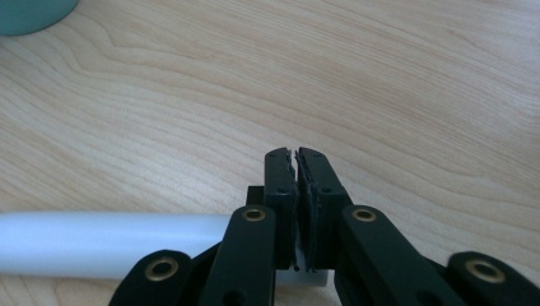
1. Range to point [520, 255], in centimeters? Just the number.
11.0
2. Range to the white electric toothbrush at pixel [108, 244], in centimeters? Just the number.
8.8
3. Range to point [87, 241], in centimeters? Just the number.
10.5
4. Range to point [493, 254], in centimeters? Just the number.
11.1
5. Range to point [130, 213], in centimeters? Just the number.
10.6
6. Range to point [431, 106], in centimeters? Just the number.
14.6
